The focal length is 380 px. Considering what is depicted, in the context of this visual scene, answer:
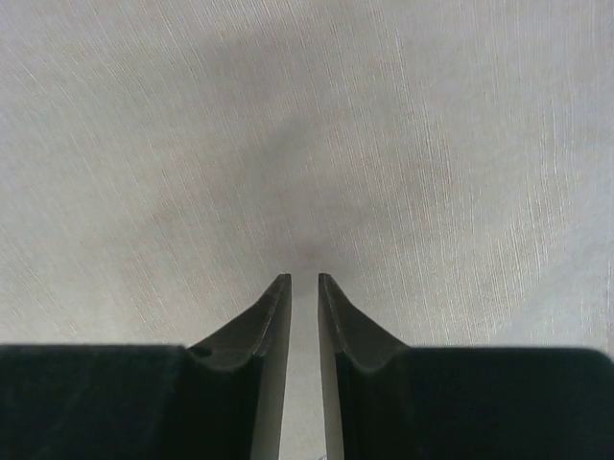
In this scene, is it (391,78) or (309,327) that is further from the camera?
(309,327)

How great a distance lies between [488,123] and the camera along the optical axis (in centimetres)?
14.5

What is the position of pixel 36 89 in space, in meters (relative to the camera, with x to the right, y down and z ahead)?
(-0.095, -0.051, 0.132)

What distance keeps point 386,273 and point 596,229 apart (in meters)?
0.096

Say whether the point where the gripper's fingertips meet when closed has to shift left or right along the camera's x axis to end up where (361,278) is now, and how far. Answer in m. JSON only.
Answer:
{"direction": "right", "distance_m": 0.026}

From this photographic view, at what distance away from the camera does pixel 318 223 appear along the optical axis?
159 mm

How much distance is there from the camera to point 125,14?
0.124 m

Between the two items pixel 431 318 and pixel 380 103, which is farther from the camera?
pixel 431 318

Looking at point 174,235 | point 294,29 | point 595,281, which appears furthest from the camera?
point 595,281

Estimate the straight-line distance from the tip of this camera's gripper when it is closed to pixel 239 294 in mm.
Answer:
38

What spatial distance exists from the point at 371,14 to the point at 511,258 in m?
0.120

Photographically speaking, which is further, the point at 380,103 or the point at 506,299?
the point at 506,299

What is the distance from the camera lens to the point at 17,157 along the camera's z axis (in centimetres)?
14.1

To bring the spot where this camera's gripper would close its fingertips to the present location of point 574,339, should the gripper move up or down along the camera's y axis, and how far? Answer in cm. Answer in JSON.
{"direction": "down", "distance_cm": 3.6}

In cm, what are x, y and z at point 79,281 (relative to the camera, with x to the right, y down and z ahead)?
(-10.0, 2.1, 16.4)

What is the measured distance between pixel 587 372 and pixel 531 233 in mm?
154

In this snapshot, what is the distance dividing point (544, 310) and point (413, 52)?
140 millimetres

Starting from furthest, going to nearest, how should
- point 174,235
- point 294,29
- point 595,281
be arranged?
point 595,281 → point 174,235 → point 294,29

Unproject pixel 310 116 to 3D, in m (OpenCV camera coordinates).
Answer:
(0.001, -0.044, 0.141)

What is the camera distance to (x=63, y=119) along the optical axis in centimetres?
13.6

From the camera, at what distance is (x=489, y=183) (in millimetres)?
155

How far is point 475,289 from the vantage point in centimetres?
17.7

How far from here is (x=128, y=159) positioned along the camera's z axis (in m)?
0.144

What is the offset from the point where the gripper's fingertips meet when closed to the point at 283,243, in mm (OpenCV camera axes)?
(-9, -15, 13)

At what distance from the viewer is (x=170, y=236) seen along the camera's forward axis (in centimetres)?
15.8

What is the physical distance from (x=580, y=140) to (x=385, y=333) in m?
0.127
